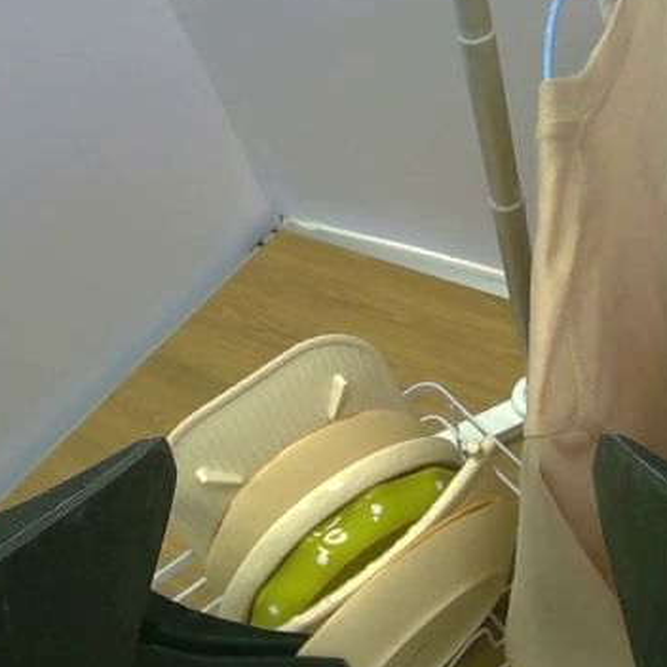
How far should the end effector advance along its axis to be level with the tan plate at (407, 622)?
63 mm

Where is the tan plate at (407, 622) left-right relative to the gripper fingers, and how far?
right: 5 mm

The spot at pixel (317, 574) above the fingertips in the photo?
no

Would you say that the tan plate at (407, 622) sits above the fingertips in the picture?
no

